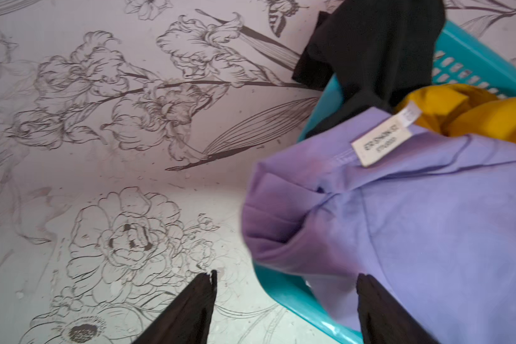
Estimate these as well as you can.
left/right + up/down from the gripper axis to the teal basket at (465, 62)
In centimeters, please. right by 15.8 cm and up by 8.0 cm
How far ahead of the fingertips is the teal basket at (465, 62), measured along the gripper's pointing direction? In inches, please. 5.6 in
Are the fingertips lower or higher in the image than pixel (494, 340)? higher
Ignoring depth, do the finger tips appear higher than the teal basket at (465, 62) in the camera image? no
